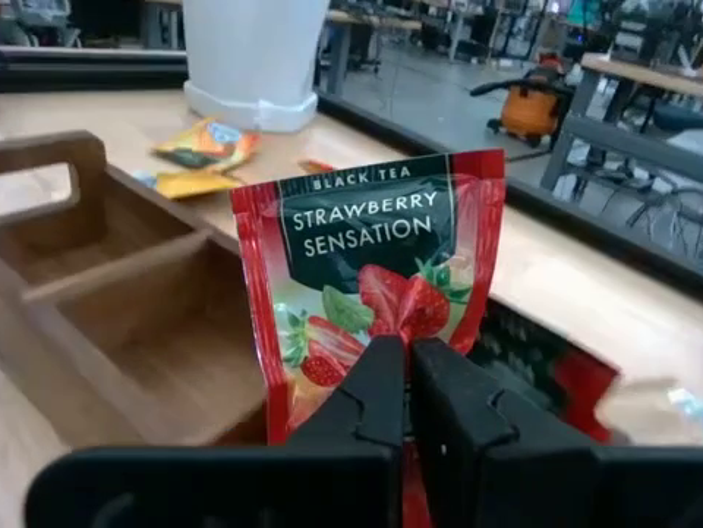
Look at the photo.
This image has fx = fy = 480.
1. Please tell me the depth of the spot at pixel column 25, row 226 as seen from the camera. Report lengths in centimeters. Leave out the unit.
20.5
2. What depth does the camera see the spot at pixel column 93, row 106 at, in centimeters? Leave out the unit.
43.4
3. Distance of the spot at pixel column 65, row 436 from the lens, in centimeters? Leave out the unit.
15.6
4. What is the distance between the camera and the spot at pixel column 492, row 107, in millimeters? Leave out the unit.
4220
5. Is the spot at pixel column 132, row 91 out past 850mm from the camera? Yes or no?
No
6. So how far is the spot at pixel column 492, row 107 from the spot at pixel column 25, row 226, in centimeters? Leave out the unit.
447.4
